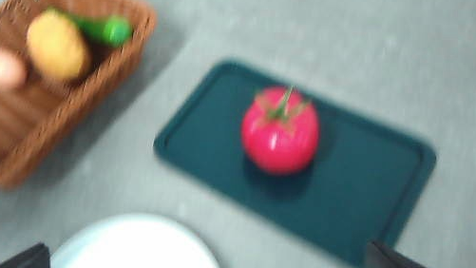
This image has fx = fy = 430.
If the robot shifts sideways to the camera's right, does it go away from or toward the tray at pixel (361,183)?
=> Toward
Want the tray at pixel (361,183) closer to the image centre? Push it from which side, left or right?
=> Right
